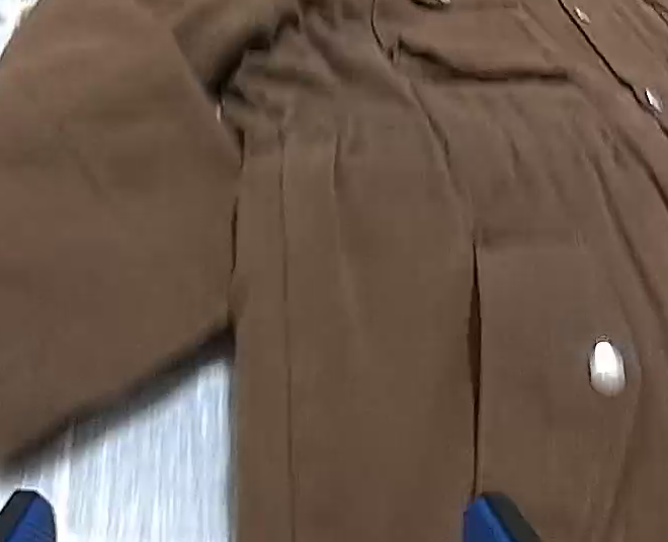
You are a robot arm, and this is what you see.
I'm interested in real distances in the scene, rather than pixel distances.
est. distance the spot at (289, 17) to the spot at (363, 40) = 42 millimetres.
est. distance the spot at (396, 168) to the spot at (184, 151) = 95 millimetres.
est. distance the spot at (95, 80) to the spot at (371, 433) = 201 millimetres.
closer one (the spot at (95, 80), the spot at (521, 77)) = The spot at (95, 80).
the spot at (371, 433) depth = 205 millimetres.
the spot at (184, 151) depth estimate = 264 millimetres.
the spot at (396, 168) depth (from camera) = 284 millimetres.
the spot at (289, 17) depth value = 328 millimetres.
